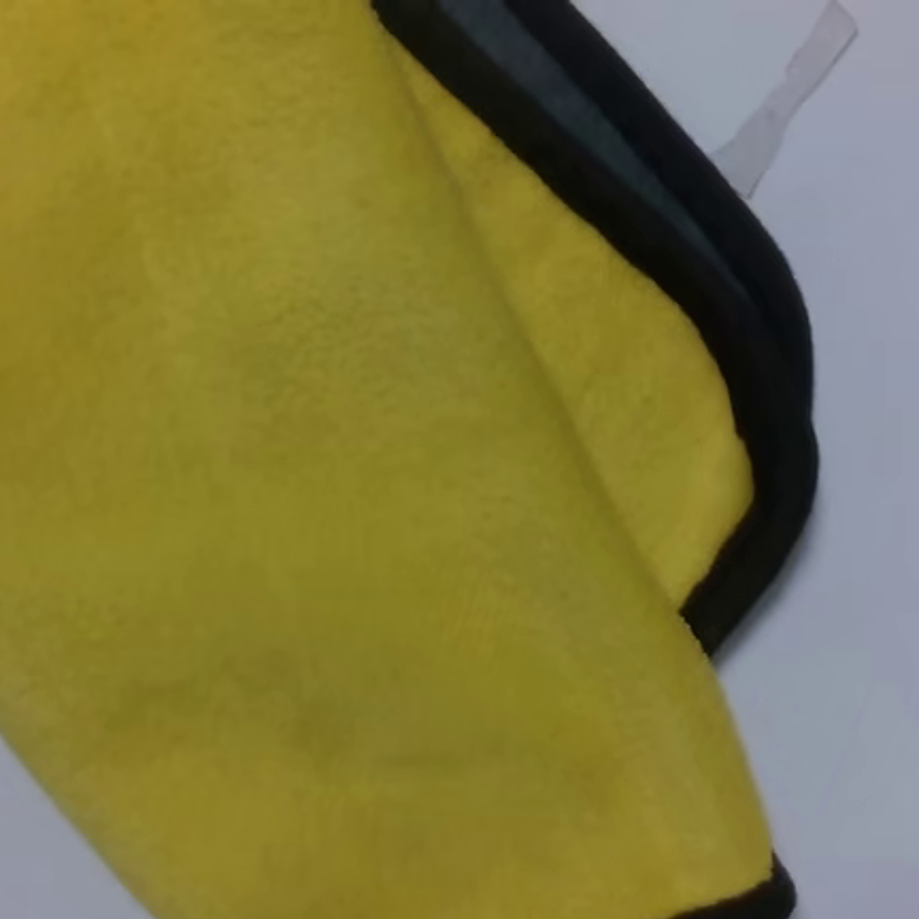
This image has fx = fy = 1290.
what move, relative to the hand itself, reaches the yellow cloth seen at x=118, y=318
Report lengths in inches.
That's 1.8 inches left, 0.9 inches up and 4.3 inches forward.
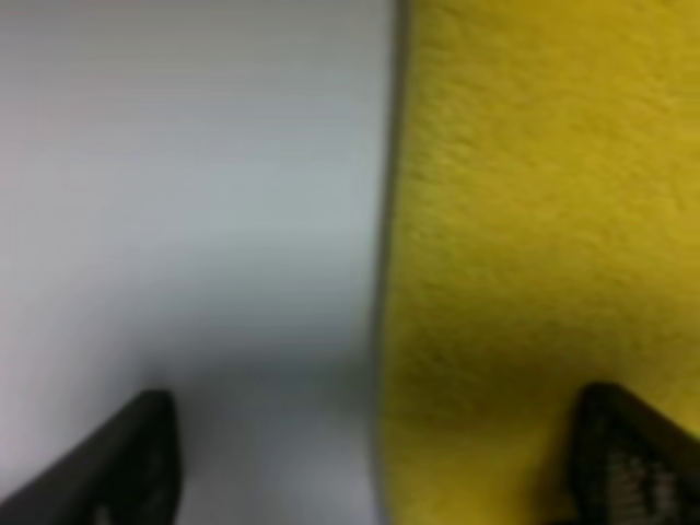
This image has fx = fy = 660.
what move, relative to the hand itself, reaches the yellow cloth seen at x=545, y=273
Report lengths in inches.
That's 1.2 inches right, 1.1 inches up and 0.1 inches forward.
